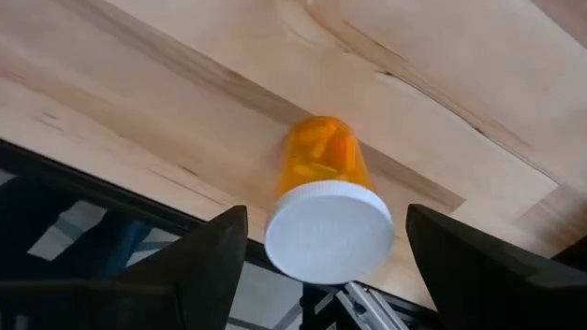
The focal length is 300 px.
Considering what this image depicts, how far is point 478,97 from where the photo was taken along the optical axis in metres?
0.147

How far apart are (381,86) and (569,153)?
0.381ft

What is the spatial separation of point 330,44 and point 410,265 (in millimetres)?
169

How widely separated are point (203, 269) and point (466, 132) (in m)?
0.149

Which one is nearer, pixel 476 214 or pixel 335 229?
pixel 335 229

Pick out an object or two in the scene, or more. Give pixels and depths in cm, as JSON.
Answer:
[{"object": "bottle", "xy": [326, 213], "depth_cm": 10.3}]

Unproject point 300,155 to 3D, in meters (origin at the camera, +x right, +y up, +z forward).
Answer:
(0.004, 0.004, 0.137)

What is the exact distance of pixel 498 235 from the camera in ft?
0.652

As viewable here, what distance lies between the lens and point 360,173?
0.420 ft

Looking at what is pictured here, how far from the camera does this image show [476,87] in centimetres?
14.4

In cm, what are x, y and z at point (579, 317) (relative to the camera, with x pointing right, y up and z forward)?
(4.5, -2.4, 4.6)

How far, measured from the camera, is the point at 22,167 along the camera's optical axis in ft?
0.570

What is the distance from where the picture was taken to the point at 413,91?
146 mm

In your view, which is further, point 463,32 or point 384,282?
point 384,282

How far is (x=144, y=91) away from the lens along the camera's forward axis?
0.495ft

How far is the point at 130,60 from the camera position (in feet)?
0.467

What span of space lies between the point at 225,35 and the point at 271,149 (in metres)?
0.061

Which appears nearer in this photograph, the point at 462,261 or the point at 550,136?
the point at 462,261
